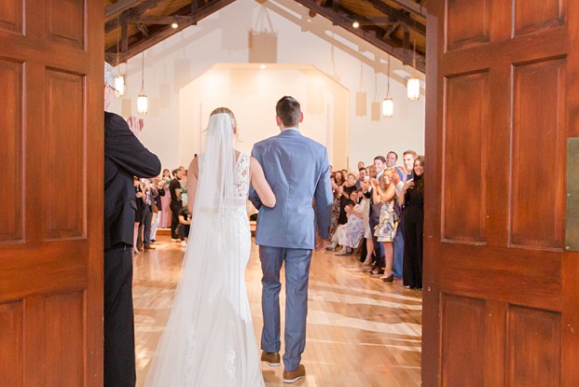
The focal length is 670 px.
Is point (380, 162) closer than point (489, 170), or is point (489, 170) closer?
point (489, 170)

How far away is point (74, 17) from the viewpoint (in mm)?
2705

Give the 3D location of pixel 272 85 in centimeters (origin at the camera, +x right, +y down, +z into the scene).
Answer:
(-41, -229, 1450)

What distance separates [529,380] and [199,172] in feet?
5.35

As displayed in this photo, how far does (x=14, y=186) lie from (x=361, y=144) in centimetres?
1132

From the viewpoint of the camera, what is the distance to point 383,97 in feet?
43.4

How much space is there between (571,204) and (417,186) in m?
4.29

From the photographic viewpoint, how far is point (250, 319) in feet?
9.64

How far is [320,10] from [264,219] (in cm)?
889

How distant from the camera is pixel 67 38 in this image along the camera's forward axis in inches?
105

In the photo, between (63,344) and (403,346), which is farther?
(403,346)

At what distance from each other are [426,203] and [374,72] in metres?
10.6

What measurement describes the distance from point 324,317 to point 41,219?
12.7 ft

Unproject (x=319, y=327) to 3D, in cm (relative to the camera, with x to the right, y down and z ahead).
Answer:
(23, 111, 556)

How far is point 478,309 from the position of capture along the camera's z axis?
8.93 ft

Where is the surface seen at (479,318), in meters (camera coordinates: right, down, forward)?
(0.74, 0.50, 2.72)

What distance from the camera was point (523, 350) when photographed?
8.43ft

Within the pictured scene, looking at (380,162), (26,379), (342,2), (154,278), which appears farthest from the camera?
(342,2)

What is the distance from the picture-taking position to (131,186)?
3148 millimetres

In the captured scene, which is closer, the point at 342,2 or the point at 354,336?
the point at 354,336

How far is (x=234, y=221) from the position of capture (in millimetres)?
3115

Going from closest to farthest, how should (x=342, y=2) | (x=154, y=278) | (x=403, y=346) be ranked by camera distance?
(x=403, y=346) < (x=154, y=278) < (x=342, y=2)

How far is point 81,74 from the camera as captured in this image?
2718 millimetres
